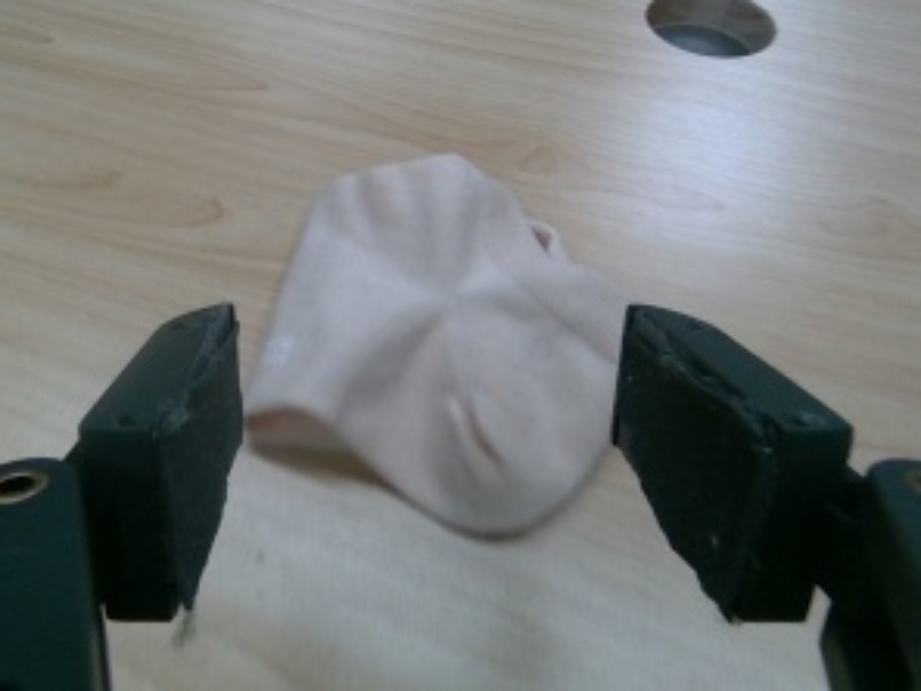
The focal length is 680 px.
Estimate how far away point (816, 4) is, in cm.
27.3
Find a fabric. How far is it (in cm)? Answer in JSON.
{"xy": [437, 362], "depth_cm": 16.1}
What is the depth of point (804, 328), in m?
0.184
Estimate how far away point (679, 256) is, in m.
0.199
